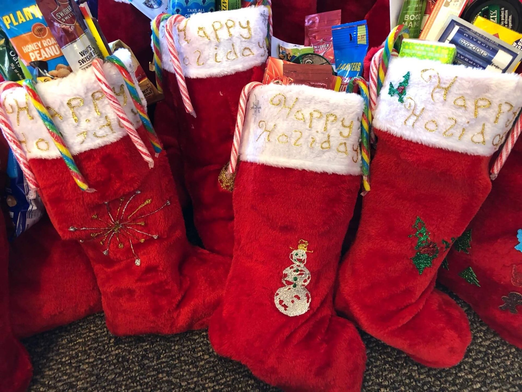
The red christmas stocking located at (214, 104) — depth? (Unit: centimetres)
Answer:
68.0 cm
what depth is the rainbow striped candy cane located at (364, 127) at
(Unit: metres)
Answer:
0.619 m
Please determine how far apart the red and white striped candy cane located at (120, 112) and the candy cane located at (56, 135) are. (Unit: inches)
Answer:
3.2 in
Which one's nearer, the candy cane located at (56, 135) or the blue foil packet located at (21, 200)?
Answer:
the candy cane
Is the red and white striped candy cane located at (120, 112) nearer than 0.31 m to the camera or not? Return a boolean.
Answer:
false
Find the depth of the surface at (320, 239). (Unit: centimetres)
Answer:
66.6 cm
